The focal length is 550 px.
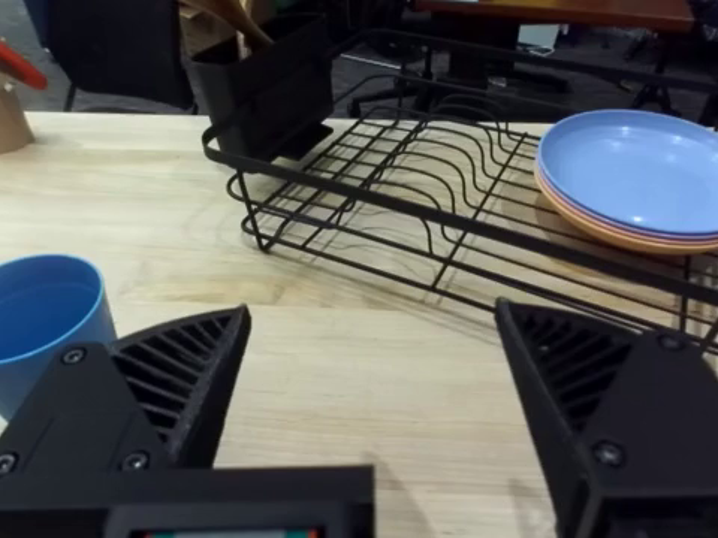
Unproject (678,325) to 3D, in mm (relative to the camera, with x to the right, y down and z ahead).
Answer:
(228, 40, 388)

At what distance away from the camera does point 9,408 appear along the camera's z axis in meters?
0.263

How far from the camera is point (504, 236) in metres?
0.325

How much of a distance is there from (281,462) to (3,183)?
433 mm

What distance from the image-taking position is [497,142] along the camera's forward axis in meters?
0.578

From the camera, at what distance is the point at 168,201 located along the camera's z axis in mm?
516

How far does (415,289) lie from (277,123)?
20.3 cm

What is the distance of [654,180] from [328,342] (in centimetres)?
32.1

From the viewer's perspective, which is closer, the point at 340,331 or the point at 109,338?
the point at 109,338

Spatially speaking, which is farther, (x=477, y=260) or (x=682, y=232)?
(x=477, y=260)

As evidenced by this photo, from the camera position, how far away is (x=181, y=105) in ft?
5.237

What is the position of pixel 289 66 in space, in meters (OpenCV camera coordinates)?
(-0.063, -0.183, 0.490)

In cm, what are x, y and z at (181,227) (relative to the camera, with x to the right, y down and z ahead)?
(-15.6, -3.6, 48.4)

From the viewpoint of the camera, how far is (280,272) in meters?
0.437

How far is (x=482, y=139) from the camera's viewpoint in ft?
1.960

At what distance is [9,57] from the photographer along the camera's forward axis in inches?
20.59

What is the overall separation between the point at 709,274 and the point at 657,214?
64 millimetres

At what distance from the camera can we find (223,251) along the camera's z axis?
0.458 metres

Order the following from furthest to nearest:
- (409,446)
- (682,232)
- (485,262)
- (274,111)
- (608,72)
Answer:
1. (608,72)
2. (274,111)
3. (485,262)
4. (682,232)
5. (409,446)

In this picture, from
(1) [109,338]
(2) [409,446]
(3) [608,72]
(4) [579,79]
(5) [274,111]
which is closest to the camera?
(1) [109,338]

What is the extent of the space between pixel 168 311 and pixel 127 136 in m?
0.304
